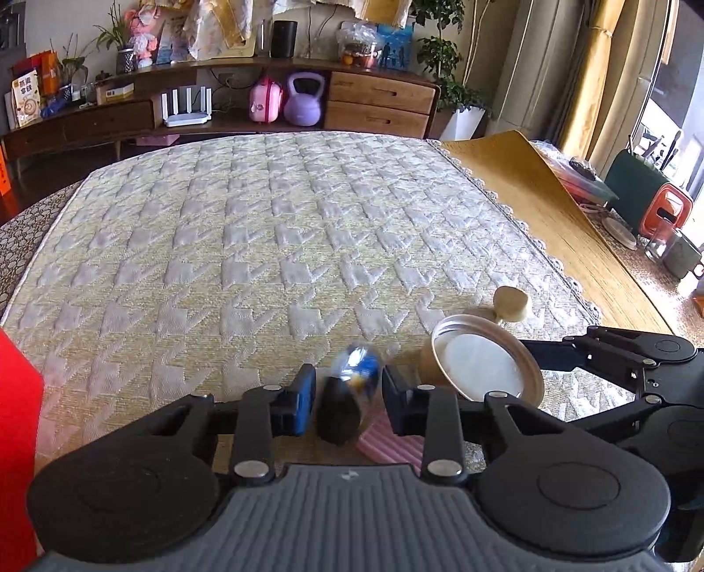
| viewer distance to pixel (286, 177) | 13 in. |
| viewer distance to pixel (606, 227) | 17 in. |
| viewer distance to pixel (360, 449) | 6 in. |
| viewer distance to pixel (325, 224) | 11 in. |
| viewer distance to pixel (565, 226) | 15 in. |
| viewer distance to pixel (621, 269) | 13 in. |
